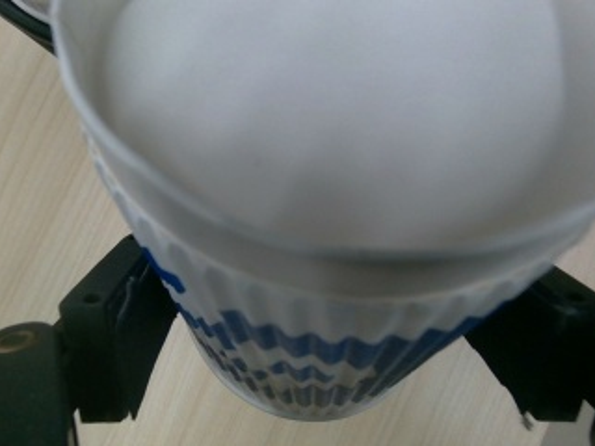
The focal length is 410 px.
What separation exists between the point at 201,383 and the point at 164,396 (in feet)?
0.078

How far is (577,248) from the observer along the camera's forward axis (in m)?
0.244

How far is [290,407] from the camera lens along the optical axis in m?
0.089

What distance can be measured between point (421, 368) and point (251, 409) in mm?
102

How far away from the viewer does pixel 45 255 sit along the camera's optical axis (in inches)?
9.39

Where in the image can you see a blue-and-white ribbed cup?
(344, 279)

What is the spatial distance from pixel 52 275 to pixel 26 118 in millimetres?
101

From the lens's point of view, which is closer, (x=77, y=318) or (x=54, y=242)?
(x=77, y=318)

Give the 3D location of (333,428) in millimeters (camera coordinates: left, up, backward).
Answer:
(-21, -121, -237)

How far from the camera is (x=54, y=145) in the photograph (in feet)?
0.796

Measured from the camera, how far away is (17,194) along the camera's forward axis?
240mm

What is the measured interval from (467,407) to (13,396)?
0.248 metres

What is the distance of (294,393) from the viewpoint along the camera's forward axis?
7.9 cm

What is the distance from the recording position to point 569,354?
0.070 m

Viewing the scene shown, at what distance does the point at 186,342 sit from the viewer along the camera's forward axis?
238 millimetres

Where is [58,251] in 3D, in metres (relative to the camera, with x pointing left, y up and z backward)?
(0.147, -0.018, -0.239)

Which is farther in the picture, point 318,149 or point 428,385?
point 428,385
